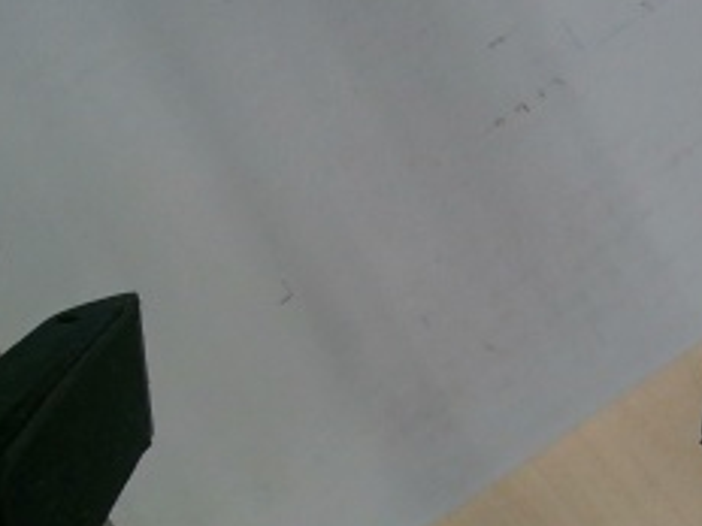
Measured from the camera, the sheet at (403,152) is 252 millimetres away.
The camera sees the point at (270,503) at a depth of 241 millimetres.
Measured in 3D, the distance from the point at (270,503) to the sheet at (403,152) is 141 millimetres.
